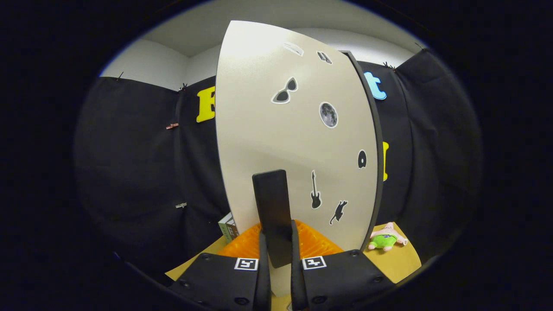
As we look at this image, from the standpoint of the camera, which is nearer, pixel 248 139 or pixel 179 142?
pixel 248 139

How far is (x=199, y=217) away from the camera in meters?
0.97

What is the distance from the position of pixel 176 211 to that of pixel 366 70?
2.06m

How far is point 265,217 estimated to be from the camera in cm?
12.8

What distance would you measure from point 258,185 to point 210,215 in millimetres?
1127

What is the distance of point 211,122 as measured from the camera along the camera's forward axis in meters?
0.91

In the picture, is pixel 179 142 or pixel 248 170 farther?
pixel 179 142

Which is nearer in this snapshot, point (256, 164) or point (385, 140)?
point (256, 164)

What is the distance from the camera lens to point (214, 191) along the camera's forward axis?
97.3 centimetres

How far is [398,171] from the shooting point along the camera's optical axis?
32.68 inches

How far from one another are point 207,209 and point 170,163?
538 mm

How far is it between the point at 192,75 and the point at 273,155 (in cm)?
159.1

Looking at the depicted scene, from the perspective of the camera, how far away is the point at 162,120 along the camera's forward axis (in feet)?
2.73

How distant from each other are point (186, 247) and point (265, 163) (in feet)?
4.48

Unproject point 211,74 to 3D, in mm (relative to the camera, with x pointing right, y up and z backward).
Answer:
(-631, 925, -956)

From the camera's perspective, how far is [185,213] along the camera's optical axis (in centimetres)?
93.5

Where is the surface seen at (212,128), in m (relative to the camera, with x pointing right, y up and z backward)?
(-0.490, 0.267, -0.918)

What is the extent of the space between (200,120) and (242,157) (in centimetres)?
102.9

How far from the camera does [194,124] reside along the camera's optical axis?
0.93 metres

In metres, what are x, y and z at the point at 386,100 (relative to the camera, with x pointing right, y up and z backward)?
(0.828, 0.539, -0.771)

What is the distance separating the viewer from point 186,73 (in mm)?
1003
